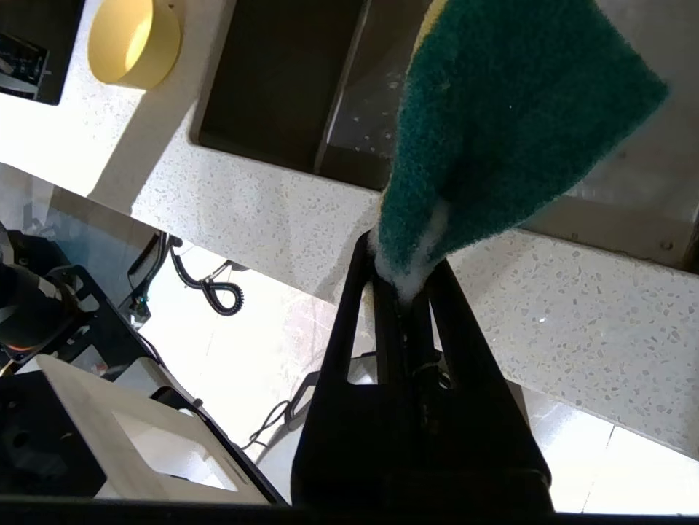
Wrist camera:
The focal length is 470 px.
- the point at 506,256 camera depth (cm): 33.1
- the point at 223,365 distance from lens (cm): 140.5
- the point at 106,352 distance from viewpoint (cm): 56.8
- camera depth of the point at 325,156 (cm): 67.3
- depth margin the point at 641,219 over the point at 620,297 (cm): 17.9
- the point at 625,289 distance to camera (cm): 29.3
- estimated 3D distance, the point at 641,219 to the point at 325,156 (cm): 40.3
